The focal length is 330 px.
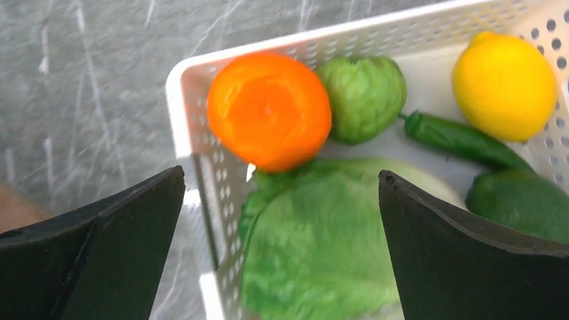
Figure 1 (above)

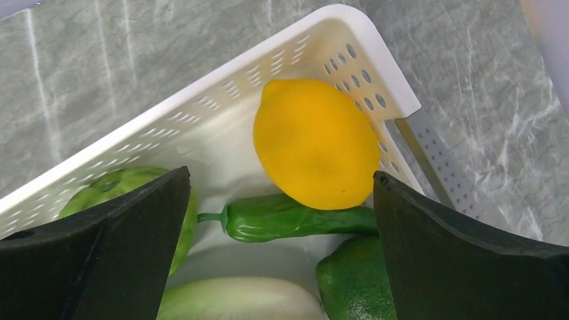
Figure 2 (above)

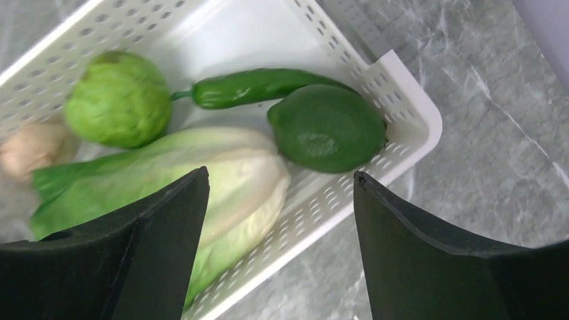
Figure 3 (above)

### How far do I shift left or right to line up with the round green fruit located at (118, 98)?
Looks like 112 millimeters to the left.

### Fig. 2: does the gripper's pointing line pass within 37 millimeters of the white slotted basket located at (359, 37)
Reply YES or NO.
NO.

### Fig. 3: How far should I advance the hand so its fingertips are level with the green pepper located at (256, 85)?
That'd be 117 millimeters.

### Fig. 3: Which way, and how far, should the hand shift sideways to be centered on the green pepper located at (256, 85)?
For the green pepper located at (256, 85): 23 millimeters to the left.

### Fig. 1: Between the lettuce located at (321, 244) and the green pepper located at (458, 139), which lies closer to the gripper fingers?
It would be the lettuce.

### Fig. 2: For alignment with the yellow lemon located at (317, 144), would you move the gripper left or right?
I'd say right.

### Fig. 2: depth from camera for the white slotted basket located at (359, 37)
Around 155 millimeters.

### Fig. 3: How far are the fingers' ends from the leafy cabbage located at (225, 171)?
Around 77 millimeters to the leafy cabbage located at (225, 171).

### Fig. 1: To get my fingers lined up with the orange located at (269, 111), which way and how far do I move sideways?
8 millimeters to the left, approximately.

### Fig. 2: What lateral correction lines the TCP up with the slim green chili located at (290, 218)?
5 millimeters to the right, more or less.

